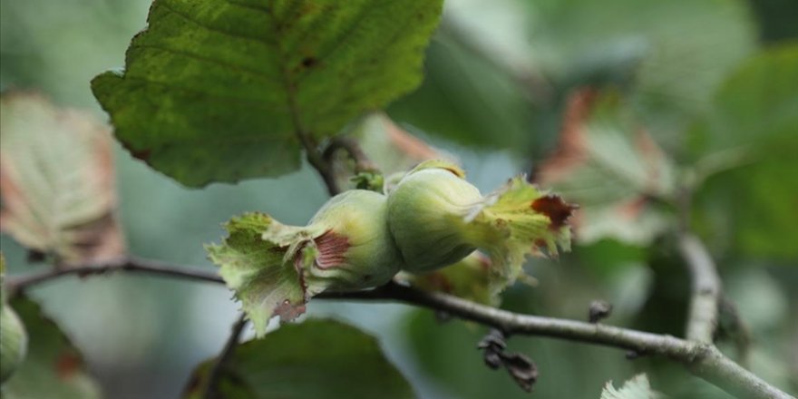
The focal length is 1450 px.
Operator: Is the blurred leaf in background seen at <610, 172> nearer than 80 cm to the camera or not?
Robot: Yes.
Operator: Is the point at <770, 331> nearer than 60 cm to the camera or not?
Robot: Yes.
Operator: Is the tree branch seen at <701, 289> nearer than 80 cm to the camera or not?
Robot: Yes.
